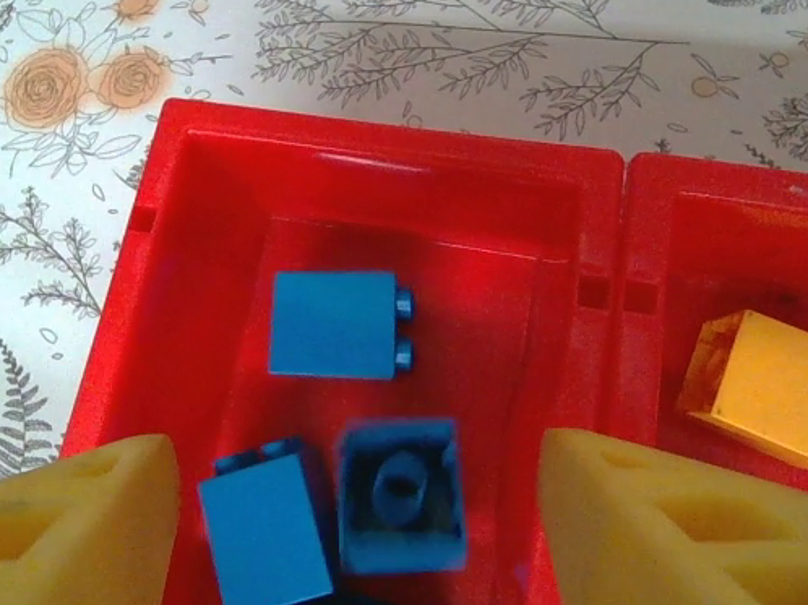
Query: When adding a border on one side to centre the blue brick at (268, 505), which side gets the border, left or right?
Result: left
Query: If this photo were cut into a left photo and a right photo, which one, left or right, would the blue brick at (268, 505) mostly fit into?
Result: left
